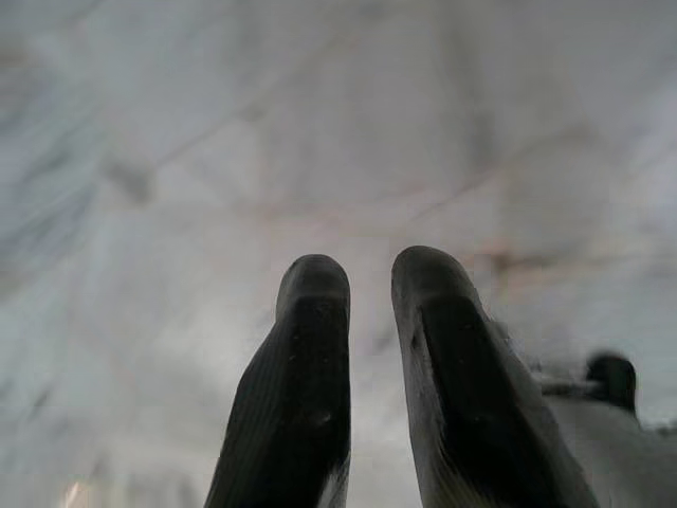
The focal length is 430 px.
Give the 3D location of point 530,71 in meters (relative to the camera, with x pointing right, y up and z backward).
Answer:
(0.313, 0.300, -0.719)

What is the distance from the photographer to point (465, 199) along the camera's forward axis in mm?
668

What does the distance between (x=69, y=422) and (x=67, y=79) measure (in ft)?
1.990

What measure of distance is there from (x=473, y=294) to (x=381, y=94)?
0.708 meters

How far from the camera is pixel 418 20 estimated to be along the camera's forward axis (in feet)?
2.455

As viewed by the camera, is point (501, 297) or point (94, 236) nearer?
point (501, 297)

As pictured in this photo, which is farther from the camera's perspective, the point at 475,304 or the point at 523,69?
the point at 523,69

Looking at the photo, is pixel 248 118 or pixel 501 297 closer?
pixel 501 297

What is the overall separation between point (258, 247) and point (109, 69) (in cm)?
42.8

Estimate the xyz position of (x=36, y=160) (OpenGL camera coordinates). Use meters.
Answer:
(-0.548, 0.164, -0.775)

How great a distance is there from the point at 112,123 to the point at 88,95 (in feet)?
0.236

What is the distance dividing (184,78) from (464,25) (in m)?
0.493

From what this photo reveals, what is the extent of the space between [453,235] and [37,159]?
2.420 feet

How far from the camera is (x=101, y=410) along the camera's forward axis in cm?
73.8

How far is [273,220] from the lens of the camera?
711mm

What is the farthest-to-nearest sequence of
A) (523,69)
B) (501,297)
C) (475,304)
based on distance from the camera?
(523,69) → (501,297) → (475,304)

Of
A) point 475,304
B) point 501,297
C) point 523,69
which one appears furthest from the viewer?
point 523,69

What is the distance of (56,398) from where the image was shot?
751mm

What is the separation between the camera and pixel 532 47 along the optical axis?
0.727 meters

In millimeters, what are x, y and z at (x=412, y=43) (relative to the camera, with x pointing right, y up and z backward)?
(120, 358, -745)

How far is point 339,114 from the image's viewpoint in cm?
74.0

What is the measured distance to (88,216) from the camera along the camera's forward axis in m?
0.755

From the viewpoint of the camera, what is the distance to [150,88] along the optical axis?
761 mm
